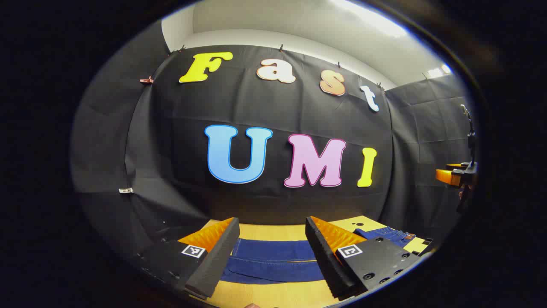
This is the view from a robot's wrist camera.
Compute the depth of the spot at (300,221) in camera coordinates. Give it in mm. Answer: Approx. 817 mm.
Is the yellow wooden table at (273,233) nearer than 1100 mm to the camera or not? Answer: Yes.
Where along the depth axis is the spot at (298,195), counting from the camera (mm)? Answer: Approx. 818 mm.
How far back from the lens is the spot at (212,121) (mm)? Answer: Approx. 757 mm.
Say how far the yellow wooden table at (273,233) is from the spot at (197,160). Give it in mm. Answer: Approx. 663 mm.
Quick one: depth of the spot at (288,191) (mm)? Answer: Approx. 810 mm.
